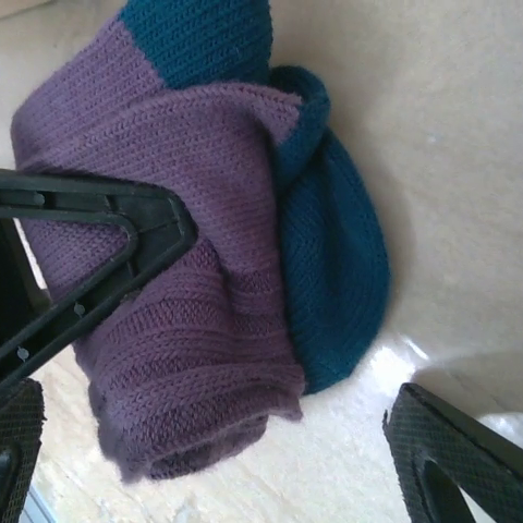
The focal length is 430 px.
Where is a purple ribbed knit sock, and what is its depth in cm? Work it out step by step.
Location: (191, 365)
Edges: (129, 32), (251, 443)
Apparent span = sqrt((251 - 129)**2 + (443 - 32)**2) = 429 px
Physical span ~ 9.2 cm
Depth = focal length * physical span / apparent span = 430 * 9.2 / 429 = 9.2 cm
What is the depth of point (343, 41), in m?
0.092
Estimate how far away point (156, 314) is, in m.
0.091
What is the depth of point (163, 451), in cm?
8.2
